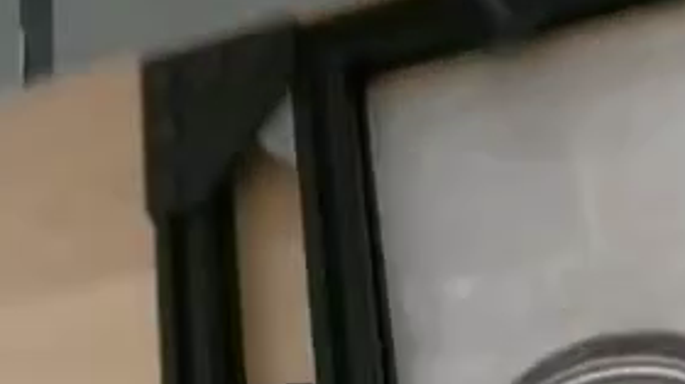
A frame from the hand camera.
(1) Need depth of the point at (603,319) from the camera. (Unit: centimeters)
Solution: I'd estimate 23.4 centimeters.
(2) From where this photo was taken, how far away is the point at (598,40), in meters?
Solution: That's 0.262 meters.
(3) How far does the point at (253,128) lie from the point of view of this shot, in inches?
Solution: Approximately 11.4 inches.
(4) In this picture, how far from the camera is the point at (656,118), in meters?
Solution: I'd estimate 0.246 meters.
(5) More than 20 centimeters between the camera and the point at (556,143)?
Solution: Yes.
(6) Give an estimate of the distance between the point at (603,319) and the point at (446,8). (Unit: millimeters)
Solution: Close to 115 millimeters.
